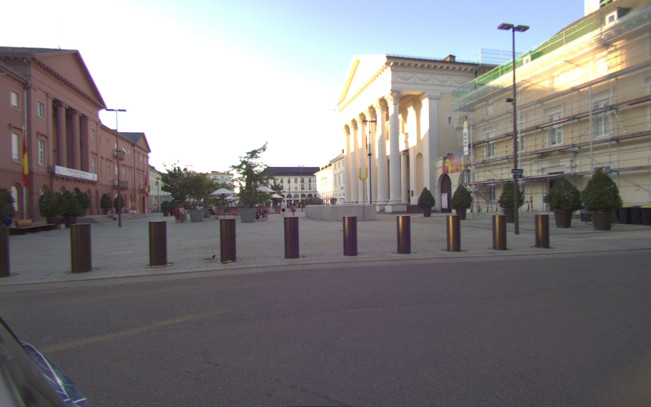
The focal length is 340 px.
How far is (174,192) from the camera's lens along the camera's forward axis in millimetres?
35756

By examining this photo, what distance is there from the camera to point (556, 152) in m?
26.5

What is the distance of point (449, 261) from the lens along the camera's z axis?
788cm

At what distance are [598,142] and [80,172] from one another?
58.4m

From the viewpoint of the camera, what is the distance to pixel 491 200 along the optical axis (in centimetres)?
3139

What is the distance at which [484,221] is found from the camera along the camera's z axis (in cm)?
2643

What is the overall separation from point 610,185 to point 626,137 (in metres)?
6.97

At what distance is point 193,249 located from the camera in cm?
1065

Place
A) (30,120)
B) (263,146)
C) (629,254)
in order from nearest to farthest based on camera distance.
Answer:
(629,254)
(263,146)
(30,120)

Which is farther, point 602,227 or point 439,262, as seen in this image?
point 602,227

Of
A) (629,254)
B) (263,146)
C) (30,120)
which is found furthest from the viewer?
(30,120)

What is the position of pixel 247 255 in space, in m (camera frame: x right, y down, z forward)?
(-1.97, 1.39, 9.07)

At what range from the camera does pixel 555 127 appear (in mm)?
26717

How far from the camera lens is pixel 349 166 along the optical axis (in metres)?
61.6

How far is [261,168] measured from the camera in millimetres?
27848

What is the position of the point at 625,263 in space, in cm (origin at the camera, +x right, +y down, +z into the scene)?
(693, 135, 768)

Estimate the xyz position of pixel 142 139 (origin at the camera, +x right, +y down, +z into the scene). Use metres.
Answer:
(-39.43, -13.59, 75.06)

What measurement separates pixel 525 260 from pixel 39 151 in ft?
152

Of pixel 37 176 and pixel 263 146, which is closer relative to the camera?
pixel 263 146

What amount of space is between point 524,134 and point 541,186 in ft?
15.5

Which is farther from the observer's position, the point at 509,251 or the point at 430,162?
the point at 430,162

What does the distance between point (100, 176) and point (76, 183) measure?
1070cm

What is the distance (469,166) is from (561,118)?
10710 mm
